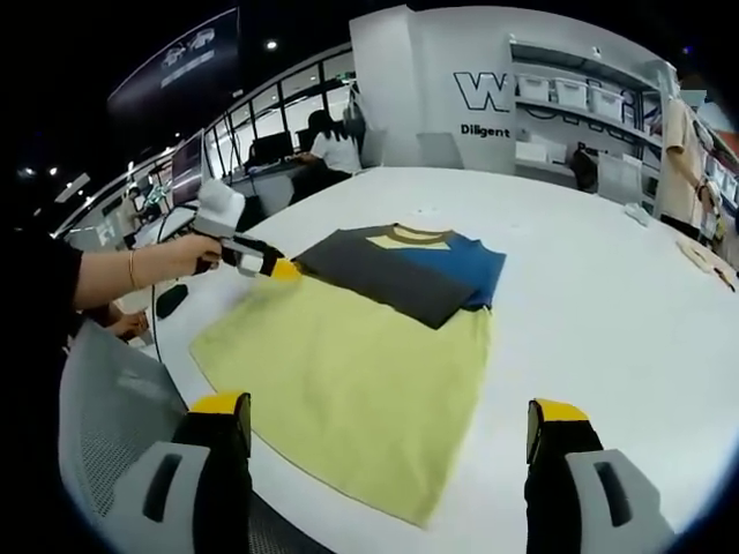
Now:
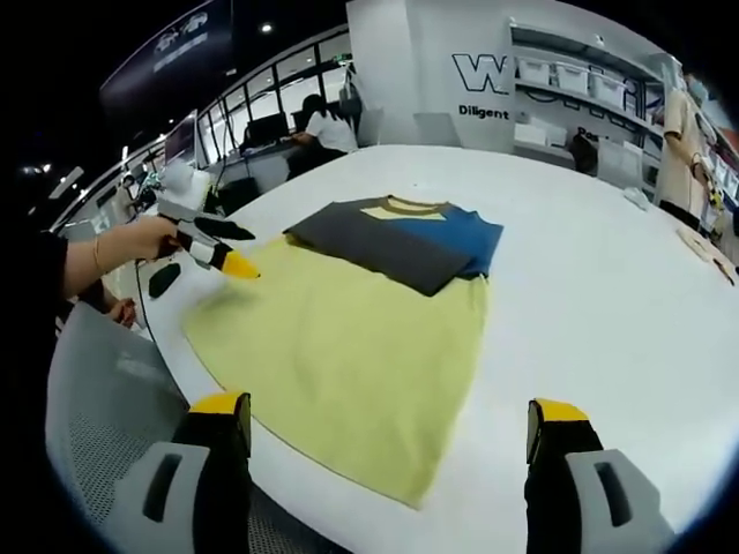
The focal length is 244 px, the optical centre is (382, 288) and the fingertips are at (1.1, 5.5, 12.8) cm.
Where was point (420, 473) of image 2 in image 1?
[426, 496]
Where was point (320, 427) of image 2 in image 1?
[330, 452]
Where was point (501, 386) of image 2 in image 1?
[504, 410]
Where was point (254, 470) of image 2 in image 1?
[257, 480]
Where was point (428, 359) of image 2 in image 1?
[434, 389]
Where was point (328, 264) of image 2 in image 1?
[336, 294]
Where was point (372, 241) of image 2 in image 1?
[378, 272]
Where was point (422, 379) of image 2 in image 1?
[428, 408]
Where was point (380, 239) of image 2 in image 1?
[386, 269]
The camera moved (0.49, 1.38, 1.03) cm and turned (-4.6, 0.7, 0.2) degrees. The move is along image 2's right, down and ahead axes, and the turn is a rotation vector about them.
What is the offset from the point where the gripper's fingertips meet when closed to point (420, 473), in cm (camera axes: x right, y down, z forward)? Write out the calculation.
In image 1: (426, 496)
Lens distortion: too large to triangulate
Depth by eye ≈ 13.4 cm
Right of the camera ≈ 2.7 cm
Down from the camera ≈ 13.1 cm
Offset = (right, down, depth) - fingertips = (2.7, 13.1, 13.4) - (1.1, 5.5, 12.8) = (1.6, 7.6, 0.6) cm
Would the fingertips close on that exact spot? no
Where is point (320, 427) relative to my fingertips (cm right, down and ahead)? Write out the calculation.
In image 1: (330, 452)
Lens distortion: large, but it mostly cancels out here
With the camera's turn undone = (330, 452) rotated by (4.6, -0.7, -0.2) degrees = (330, 426)
Shift in x = 330 - 320 = 10 px
Pixels from centre = 330 - 382 = -52 px
Depth = (focal length × move right - pixels from centre × move ahead) / shift = (244 × 0.49 - (-52) × 1.03) / 10 = (119.56 - (-53.56)) / 10 = 173.12 / 10 = 17.3 cm
Right of the camera ≈ -5.2 cm
Down from the camera ≈ 11.4 cm
Offset = (right, down, depth) - fingertips = (-5.2, 11.4, 17.3) - (1.1, 5.5, 12.8) = (-6.3, 5.9, 4.5) cm
Would the fingertips close on that exact spot? no
